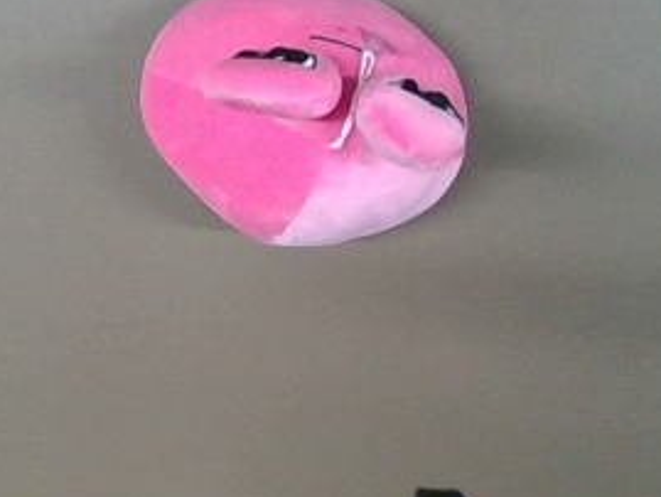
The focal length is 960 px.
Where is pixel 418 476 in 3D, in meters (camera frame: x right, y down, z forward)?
(0.057, 0.154, 0.676)

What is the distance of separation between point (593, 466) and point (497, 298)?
0.438 feet

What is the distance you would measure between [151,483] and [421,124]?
0.36m

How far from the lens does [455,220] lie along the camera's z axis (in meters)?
0.63

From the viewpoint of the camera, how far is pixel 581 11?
1.968 feet

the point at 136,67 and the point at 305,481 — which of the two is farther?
the point at 305,481

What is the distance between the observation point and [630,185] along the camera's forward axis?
0.63 meters

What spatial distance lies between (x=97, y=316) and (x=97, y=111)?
0.461 feet

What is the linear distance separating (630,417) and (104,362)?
352 mm

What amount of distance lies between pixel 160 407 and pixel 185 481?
0.188 feet

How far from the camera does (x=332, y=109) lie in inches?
17.44

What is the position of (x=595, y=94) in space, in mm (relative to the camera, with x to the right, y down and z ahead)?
(161, -96, 613)

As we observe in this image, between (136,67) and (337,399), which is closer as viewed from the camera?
(136,67)

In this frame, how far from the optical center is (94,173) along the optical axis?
617mm

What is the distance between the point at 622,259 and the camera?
0.64 meters

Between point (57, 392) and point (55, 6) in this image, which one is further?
point (57, 392)

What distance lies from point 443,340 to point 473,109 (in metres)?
0.15

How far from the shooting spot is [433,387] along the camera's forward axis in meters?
0.66

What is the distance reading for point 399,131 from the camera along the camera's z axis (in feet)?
1.45

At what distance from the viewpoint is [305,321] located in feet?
2.12

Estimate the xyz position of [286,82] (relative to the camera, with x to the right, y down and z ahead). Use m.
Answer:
(-0.021, -0.075, 0.431)
